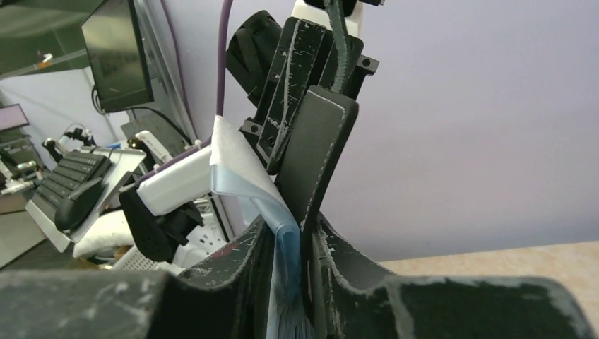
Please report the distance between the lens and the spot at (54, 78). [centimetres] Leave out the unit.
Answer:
303.9
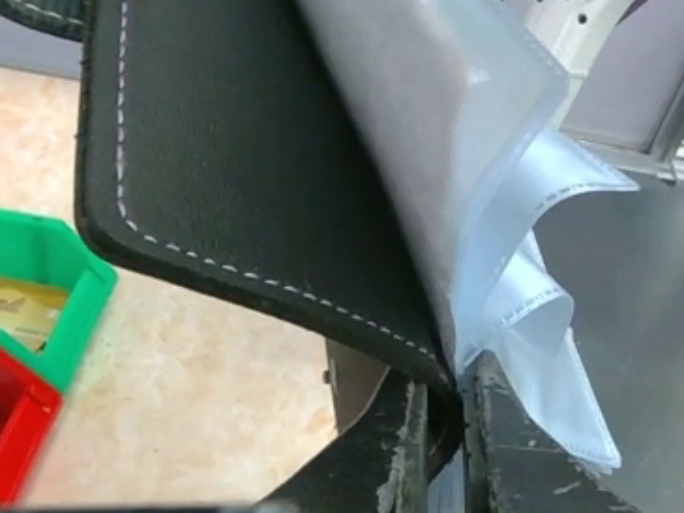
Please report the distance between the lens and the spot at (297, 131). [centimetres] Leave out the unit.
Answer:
12.9
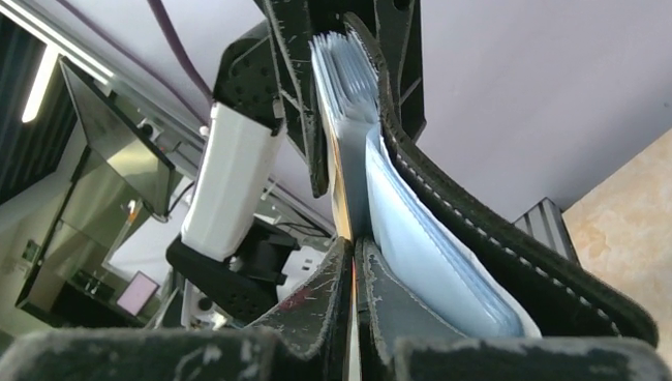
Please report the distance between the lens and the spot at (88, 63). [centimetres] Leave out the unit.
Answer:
73.3
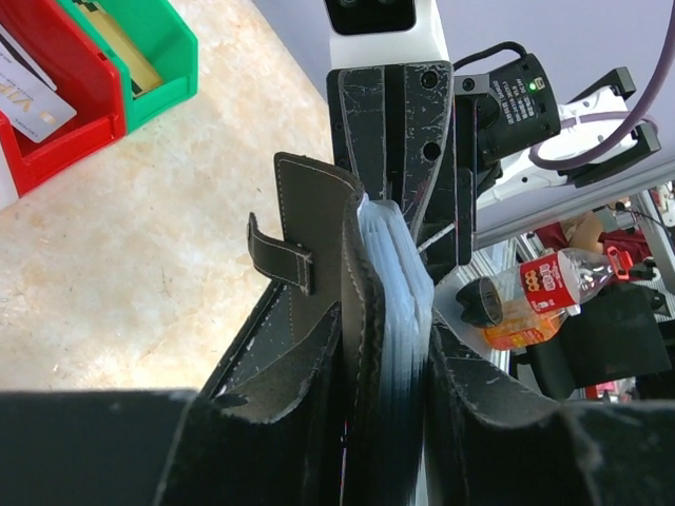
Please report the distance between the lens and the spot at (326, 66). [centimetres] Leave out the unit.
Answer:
83.5
